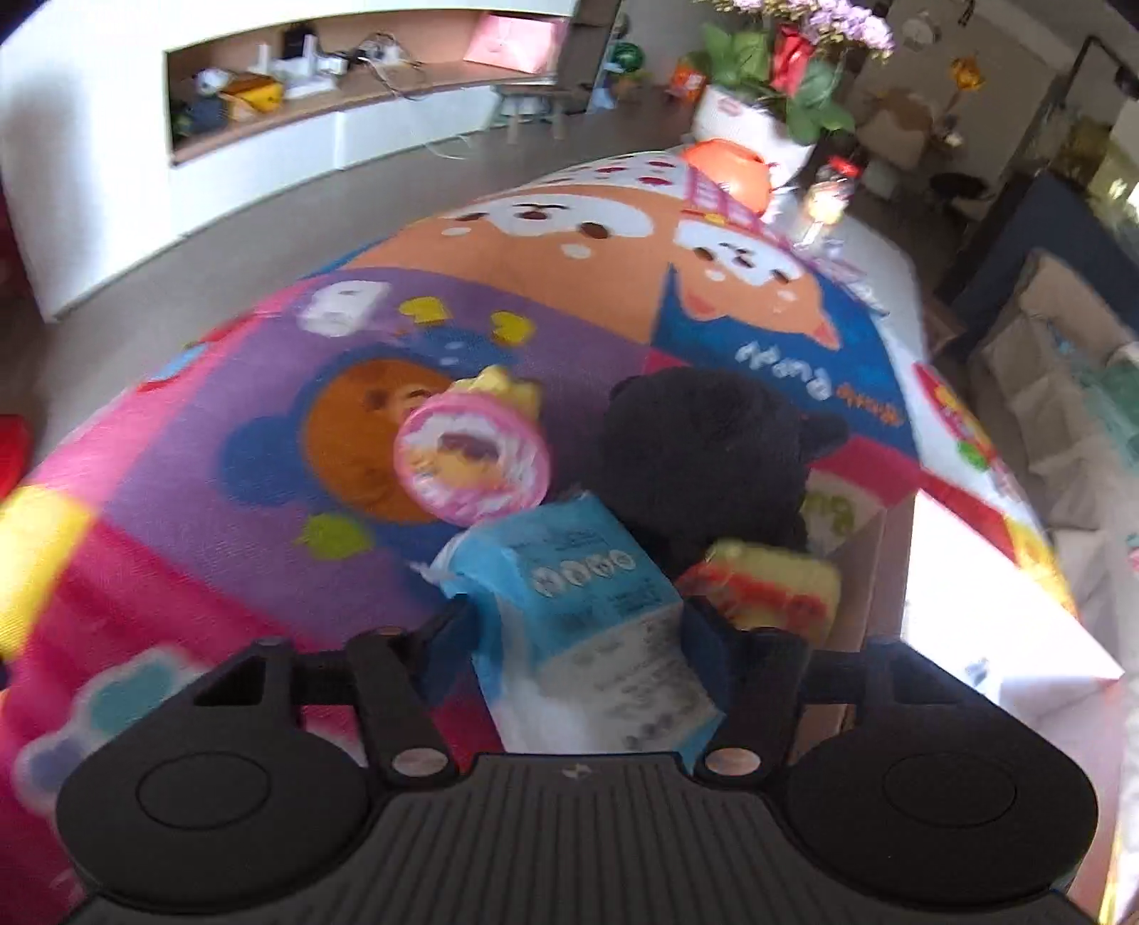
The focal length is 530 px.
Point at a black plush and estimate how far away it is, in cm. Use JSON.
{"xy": [705, 456], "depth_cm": 17.2}
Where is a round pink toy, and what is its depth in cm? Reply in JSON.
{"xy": [474, 456], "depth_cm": 17.8}
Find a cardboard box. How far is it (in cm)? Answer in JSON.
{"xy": [996, 634], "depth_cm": 18.5}
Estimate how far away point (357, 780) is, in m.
0.050
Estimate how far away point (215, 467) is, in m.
0.175
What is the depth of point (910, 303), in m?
0.806
